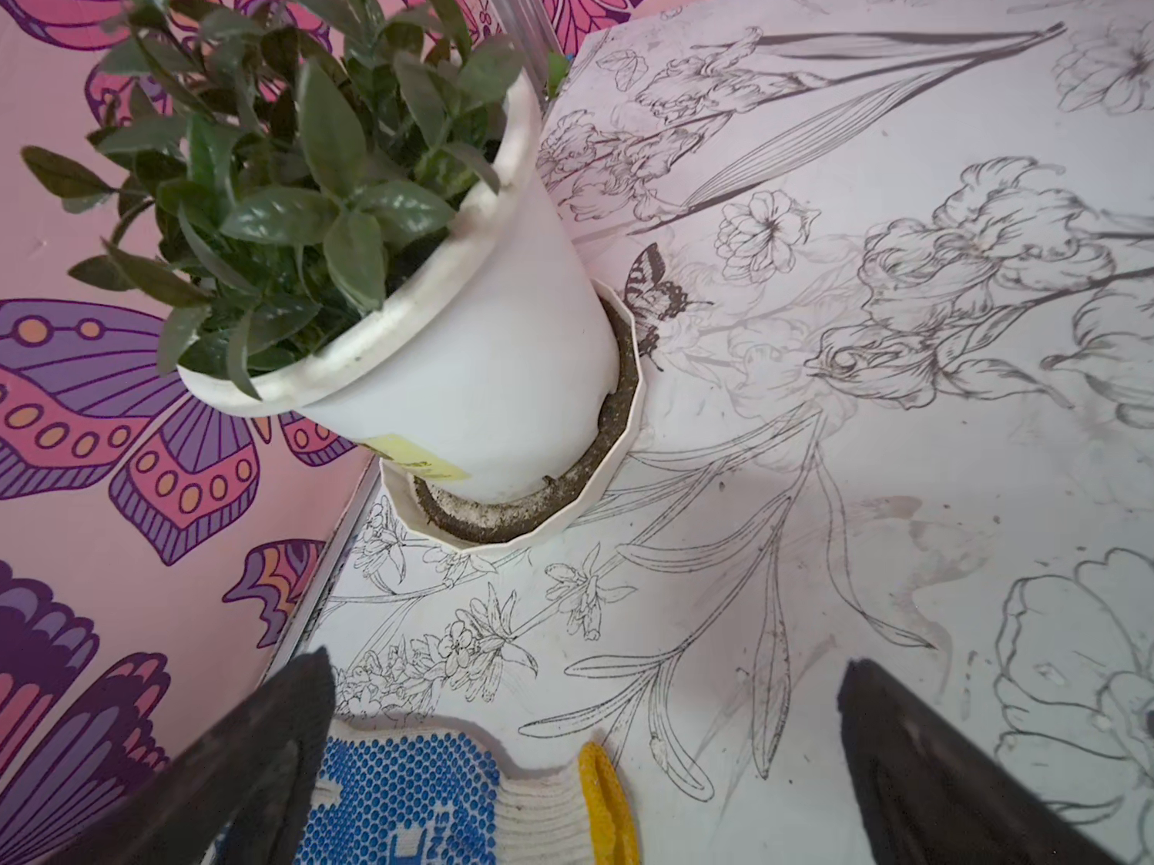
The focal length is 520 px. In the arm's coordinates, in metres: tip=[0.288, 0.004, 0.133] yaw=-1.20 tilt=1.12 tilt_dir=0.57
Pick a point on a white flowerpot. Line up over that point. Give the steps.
White flowerpot: at (469, 378)
Going straight down, the gripper lands at: (719, 736)
Error right in the picture: about -0.059 m
Error up in the picture: about 0.102 m
Picture right, in the arm's axes = (cos(yaw), sin(yaw)) = (cos(-1.20), sin(-1.20)) = (0.362, -0.932)
Picture up, in the arm's axes = (-sin(yaw), cos(yaw)) = (0.932, 0.362)
Move = error right * picture right + error up * picture up = -0.059 * (0.362, -0.932) + 0.102 * (0.932, 0.362) = (0.074, 0.092) m
New position = tip + move = (0.288, 0.004) + (0.074, 0.092) = (0.362, 0.096) m
Distance to move = sqrt(0.074^2 + 0.092^2) = 0.118 m
Lined up already (within 0.02 m)? 0.118 >= 0.02, so no
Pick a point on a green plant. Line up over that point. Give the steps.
Green plant: at (290, 196)
Going straight down, the gripper lands at: (719, 736)
Error right in the picture: about -0.053 m
Error up in the picture: about 0.093 m
Picture right, in the arm's axes = (cos(yaw), sin(yaw)) = (cos(-1.20), sin(-1.20)) = (0.362, -0.932)
Picture up, in the arm's axes = (-sin(yaw), cos(yaw)) = (0.932, 0.362)
Move = error right * picture right + error up * picture up = -0.053 * (0.362, -0.932) + 0.093 * (0.932, 0.362) = (0.067, 0.083) m
New position = tip + move = (0.288, 0.004) + (0.067, 0.083) = (0.355, 0.087) m
Distance to move = sqrt(0.067^2 + 0.083^2) = 0.107 m
Lined up already (within 0.02 m)? 0.107 >= 0.02, so no
